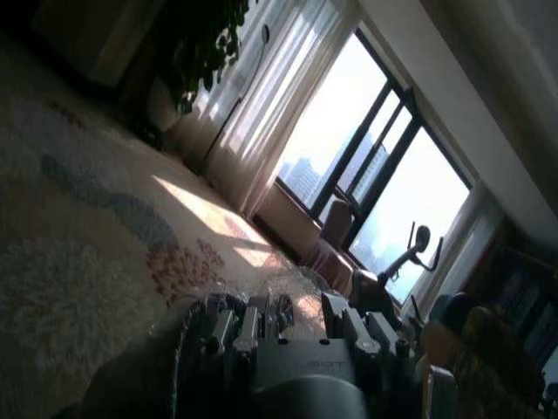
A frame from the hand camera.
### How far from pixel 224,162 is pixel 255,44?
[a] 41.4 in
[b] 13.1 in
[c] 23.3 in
[a] 41.4 in

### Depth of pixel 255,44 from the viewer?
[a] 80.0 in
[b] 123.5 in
[b] 123.5 in

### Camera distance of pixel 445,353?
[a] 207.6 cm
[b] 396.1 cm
[a] 207.6 cm

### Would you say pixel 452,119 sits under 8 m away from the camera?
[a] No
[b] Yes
[b] Yes

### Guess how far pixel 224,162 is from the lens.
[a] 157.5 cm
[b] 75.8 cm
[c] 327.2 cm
[c] 327.2 cm

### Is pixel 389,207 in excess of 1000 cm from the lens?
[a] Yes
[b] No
[b] No

